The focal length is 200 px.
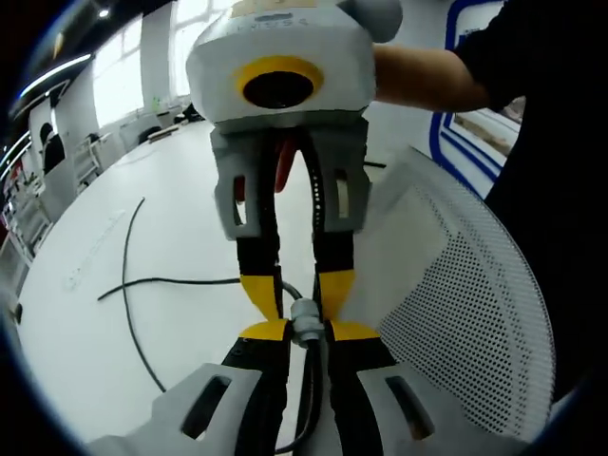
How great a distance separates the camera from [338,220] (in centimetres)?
10.4

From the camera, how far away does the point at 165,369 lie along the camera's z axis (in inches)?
7.12

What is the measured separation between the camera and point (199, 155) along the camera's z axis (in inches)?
26.34

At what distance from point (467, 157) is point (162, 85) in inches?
129.85

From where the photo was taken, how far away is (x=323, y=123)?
3.54 inches

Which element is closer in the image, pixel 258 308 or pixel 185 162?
pixel 258 308

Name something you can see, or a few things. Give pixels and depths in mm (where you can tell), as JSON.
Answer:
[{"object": "white tabletop", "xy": [190, 170], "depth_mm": 577}, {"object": "small grey plastic cable gland", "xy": [307, 320]}]

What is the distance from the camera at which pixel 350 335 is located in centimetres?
8.6

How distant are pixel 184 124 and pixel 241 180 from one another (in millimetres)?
1463

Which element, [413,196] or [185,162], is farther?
[185,162]

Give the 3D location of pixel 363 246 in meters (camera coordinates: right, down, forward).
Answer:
(0.075, 0.023, 0.261)

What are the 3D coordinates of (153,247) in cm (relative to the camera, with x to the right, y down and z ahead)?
(-32.9, 3.9, 33.8)

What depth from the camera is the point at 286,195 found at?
1.599ft

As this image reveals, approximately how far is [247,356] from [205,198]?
484 millimetres

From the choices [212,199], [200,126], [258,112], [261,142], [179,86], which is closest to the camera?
[258,112]

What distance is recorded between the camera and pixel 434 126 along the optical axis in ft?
5.137

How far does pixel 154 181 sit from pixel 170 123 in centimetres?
127.4

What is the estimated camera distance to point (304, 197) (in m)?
0.484
